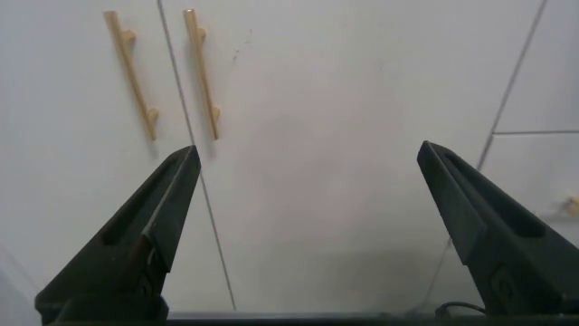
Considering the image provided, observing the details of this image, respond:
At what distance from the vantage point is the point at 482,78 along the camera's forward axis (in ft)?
1.12

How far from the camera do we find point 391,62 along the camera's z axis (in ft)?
1.09

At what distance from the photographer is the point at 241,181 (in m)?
0.43

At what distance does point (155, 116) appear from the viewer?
1.209ft

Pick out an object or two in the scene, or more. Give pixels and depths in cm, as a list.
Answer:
- white cabinet doors (316, 100): 35.8 cm

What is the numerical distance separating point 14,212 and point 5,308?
0.810 ft

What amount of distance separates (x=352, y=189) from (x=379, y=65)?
18.4 cm

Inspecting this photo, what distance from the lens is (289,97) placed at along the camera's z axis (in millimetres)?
357

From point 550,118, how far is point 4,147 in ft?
2.40

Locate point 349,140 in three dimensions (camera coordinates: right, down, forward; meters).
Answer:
(0.080, -0.036, 0.392)

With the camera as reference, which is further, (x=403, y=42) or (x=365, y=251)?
(x=365, y=251)

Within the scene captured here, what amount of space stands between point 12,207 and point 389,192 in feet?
1.97

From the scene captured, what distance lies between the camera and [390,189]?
0.44 meters

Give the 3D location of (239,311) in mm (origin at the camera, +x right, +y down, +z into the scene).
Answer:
(-112, 321, 656)

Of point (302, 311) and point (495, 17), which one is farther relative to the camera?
point (302, 311)

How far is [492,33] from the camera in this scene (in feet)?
1.03

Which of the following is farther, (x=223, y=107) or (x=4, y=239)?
(x=4, y=239)

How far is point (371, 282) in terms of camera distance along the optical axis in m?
0.58
